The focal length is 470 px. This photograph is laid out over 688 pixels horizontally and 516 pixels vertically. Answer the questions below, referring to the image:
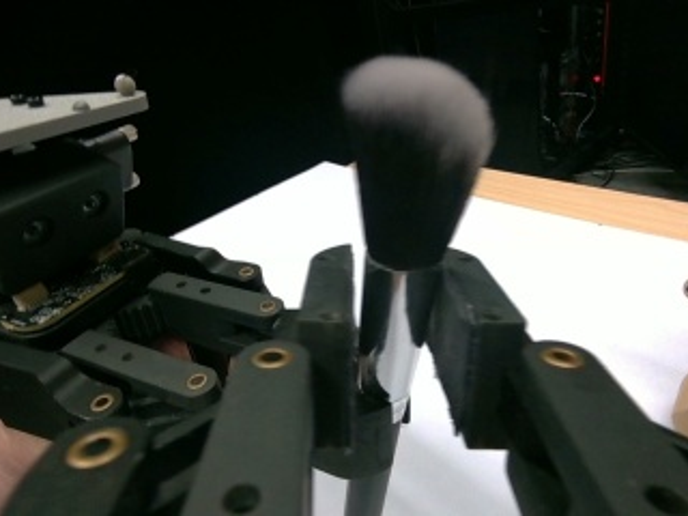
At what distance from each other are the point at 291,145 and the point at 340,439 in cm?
140.0

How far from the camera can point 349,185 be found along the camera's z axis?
23.26 inches

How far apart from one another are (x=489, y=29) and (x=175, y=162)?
101.4 cm

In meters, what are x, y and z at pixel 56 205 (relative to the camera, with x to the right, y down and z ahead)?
(-0.081, -0.015, 0.132)

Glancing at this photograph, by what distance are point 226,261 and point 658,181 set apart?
190.4cm

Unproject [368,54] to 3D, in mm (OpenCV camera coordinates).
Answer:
(77, -628, 1438)

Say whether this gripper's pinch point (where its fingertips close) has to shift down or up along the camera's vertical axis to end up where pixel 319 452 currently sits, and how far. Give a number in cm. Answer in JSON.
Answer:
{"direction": "down", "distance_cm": 3.8}

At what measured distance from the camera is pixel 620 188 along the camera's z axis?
1.662 meters

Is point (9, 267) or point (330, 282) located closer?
point (330, 282)

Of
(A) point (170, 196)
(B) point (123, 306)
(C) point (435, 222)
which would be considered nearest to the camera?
(C) point (435, 222)

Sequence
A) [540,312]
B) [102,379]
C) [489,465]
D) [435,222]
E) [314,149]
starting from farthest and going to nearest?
[314,149] > [540,312] > [489,465] > [102,379] > [435,222]

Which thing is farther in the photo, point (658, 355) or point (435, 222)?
point (658, 355)

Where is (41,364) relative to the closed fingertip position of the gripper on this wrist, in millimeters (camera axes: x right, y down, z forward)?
(-85, 20, 4)

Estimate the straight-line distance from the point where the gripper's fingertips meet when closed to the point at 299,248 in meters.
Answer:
0.375

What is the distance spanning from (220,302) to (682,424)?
21.5 centimetres

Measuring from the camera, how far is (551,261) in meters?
0.369

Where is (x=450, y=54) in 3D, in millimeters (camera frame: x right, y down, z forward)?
(343, -655, 1494)

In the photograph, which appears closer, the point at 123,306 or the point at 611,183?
the point at 123,306

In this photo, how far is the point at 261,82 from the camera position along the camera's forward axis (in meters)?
1.292

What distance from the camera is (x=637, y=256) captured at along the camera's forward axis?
0.349 meters

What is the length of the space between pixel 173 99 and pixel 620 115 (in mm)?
1676

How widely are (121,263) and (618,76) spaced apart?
6.876 ft

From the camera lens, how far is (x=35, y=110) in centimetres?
13.0

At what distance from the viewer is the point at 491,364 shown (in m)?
0.070

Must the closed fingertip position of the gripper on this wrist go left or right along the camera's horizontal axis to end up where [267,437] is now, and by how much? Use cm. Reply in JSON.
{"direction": "left", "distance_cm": 1.9}

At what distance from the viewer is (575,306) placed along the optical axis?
12.59 inches

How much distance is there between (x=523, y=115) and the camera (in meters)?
1.534
